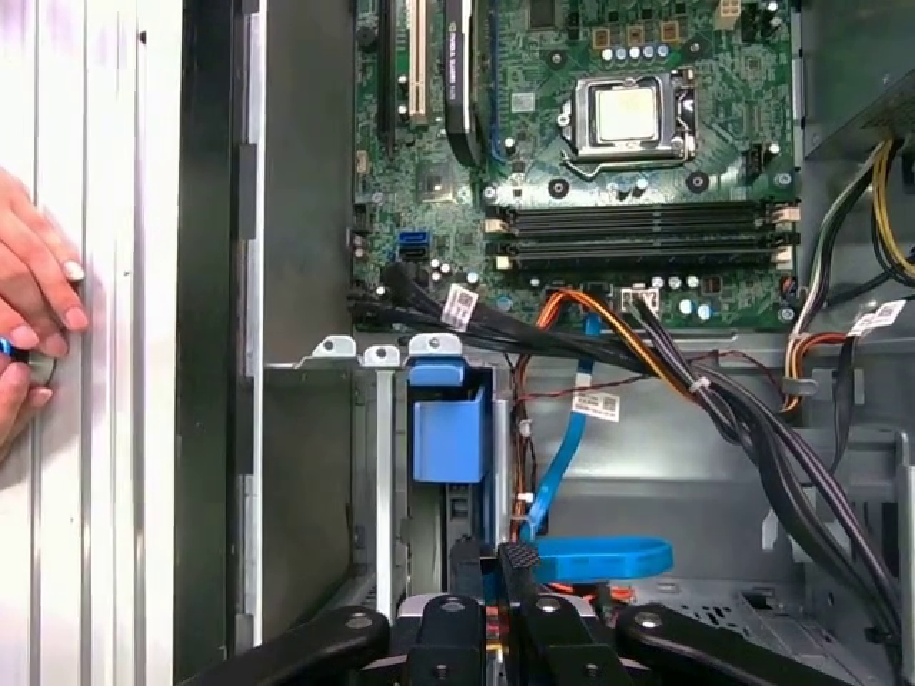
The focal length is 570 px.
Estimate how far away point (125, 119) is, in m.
0.39
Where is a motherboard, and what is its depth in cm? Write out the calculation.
Location: (595, 146)
Edge pixels: (355, 157), (794, 165)
Span in the image = sqrt((794 - 355)^2 + (165 - 157)^2) = 439 px
True span: about 24.5 cm
Depth = focal length * true span / span in the image = 570 * 24.5 / 439 = 31.8 cm
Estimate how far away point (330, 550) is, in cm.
29.6
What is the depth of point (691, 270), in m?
0.30
